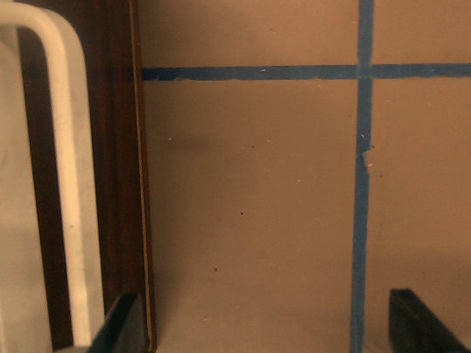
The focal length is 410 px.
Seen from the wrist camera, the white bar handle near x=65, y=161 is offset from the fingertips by 6.9 cm left.
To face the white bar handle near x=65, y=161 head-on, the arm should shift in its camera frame up.
